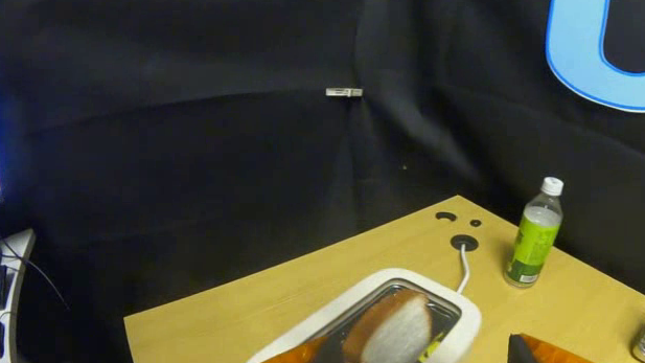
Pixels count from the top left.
[request] how far away is the surface at 460,36 from the surface at 184,194
[reply] 76.9 cm.
[request] Range to the surface at 199,171?
[reply] 77.6 cm.
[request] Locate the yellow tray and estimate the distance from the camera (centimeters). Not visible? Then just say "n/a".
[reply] n/a
[request] Point to a wooden table. Not visible? Then just say "n/a".
[reply] 423,257
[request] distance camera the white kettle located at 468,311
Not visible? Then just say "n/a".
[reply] n/a
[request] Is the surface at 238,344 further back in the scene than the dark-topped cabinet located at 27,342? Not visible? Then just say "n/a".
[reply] n/a
